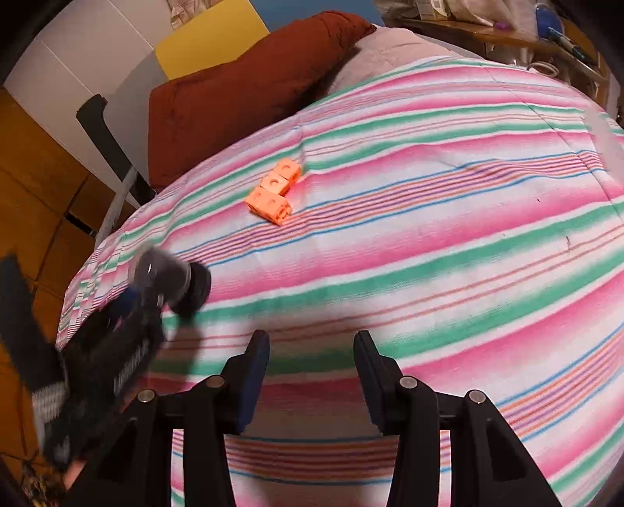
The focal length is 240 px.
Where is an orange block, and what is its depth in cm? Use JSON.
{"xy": [272, 206], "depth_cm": 19.8}
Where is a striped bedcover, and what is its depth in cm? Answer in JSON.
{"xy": [456, 224], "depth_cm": 14.9}
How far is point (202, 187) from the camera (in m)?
0.296
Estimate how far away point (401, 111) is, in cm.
22.1
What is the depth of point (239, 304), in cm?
18.6
